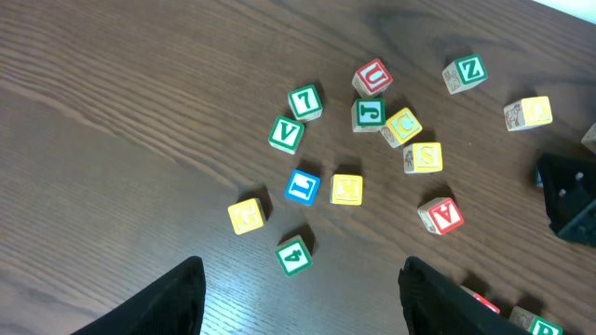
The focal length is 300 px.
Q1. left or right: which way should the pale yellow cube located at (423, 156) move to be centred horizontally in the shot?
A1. left

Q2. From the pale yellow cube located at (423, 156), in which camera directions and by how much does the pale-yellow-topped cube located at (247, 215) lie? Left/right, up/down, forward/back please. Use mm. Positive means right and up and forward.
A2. -183, -60, -6

